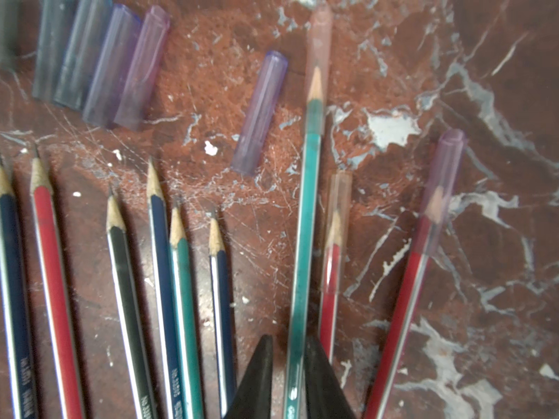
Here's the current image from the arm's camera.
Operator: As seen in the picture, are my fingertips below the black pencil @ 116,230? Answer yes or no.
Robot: Yes.
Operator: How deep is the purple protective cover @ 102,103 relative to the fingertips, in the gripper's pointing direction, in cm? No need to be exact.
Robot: 4 cm.
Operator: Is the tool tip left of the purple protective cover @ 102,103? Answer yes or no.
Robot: No.
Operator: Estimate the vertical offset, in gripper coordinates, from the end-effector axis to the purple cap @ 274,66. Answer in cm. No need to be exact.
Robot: Up by 9 cm.
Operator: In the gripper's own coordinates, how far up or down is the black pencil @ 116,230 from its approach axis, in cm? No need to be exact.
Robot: Up by 4 cm.
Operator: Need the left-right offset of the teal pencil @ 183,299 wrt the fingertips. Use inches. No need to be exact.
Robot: Left by 2 in.
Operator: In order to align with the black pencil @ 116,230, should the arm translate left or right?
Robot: Left.
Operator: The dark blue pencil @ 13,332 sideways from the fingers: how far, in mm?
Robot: Left by 123 mm.
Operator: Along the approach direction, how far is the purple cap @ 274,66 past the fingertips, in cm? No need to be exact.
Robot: 5 cm.
